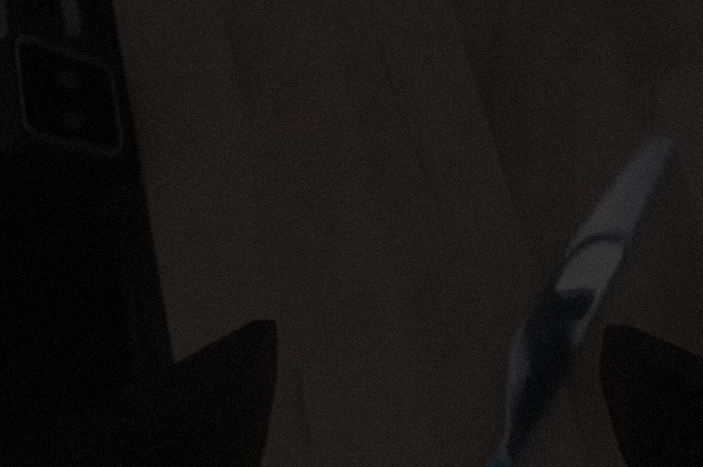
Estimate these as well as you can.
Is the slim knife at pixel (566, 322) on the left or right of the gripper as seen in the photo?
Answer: Right.
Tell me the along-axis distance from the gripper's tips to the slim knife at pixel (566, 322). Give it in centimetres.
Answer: 7.8cm.
